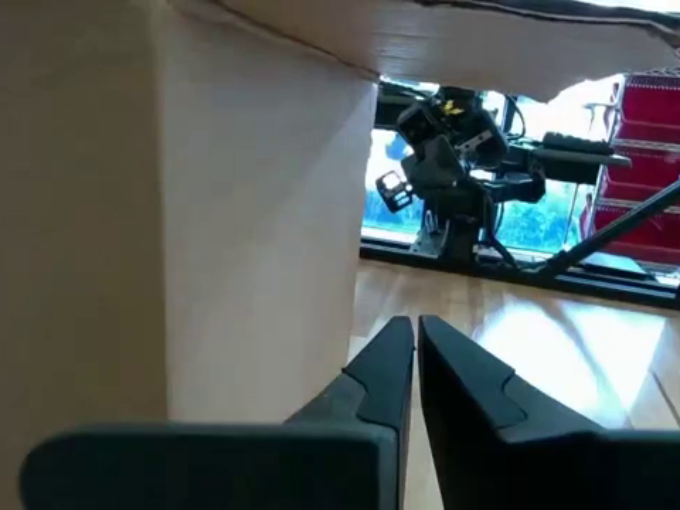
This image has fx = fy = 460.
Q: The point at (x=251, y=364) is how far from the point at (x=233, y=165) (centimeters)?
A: 9.2
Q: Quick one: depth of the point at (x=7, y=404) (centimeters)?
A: 15.9
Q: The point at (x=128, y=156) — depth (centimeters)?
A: 12.4
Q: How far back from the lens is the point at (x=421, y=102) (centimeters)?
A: 58.3
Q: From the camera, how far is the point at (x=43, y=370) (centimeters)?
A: 15.1
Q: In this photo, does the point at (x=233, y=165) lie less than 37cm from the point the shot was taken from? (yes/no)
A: yes
